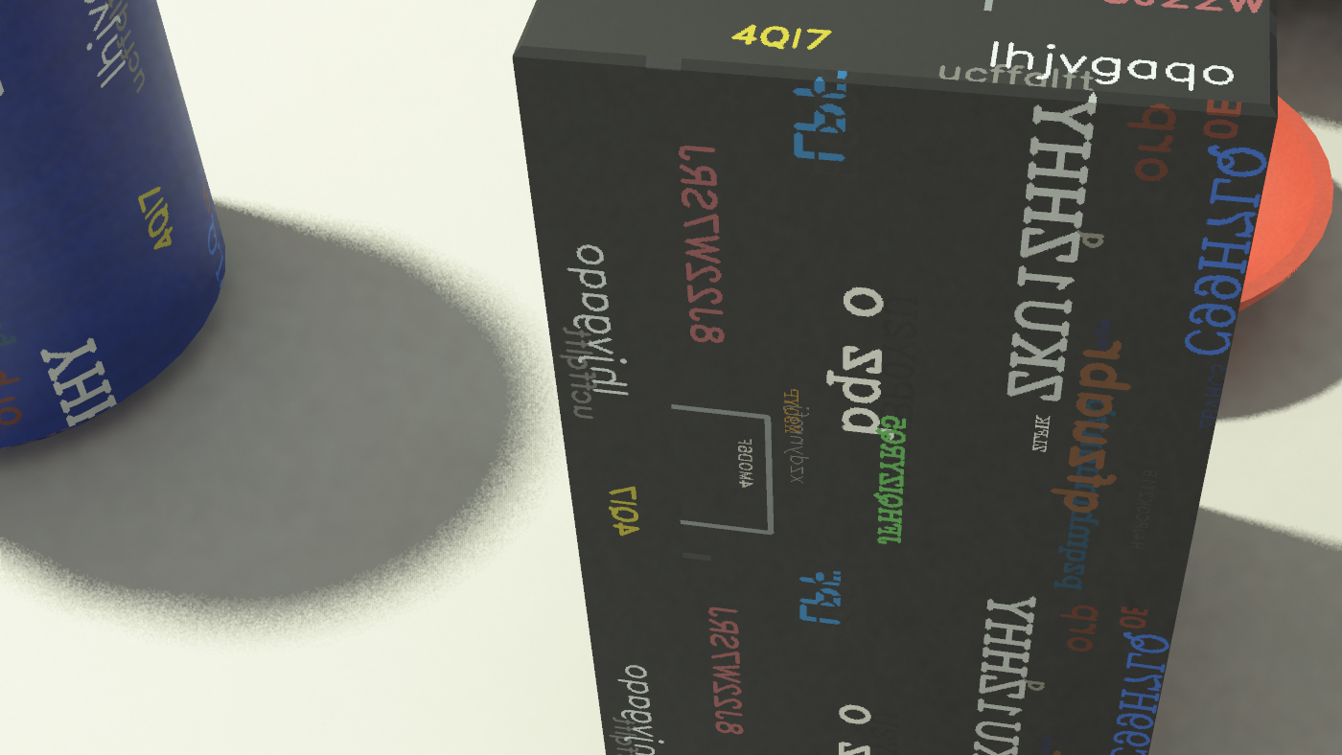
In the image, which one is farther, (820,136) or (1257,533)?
(1257,533)

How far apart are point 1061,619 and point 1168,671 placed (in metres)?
0.066

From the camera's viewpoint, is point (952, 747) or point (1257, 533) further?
point (1257, 533)

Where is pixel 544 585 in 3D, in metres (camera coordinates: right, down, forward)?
(-0.020, 0.033, 0.316)

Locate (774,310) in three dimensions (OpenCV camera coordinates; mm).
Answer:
(11, -7, 213)

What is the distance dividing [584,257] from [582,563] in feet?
0.172

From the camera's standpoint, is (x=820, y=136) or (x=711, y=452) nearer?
(x=820, y=136)

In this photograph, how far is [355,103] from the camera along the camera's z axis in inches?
16.04

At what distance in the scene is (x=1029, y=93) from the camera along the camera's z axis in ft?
0.613

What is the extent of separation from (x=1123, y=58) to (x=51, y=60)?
175 millimetres

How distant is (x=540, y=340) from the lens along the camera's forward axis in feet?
1.166

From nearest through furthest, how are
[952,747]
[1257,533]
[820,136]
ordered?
[820,136] → [952,747] → [1257,533]

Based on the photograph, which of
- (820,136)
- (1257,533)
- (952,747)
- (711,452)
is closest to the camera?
(820,136)

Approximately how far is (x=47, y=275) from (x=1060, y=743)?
0.173m

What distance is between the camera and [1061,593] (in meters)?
0.236

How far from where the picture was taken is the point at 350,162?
15.51 inches

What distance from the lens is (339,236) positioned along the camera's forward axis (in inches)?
14.90

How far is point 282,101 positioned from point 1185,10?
25.2cm

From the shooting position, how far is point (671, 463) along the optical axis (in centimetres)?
23.4

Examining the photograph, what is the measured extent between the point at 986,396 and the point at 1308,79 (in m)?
0.212

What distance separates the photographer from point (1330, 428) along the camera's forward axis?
1.084 feet

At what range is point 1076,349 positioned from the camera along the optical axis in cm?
20.8

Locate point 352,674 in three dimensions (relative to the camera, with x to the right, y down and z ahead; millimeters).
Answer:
(-49, 46, 306)
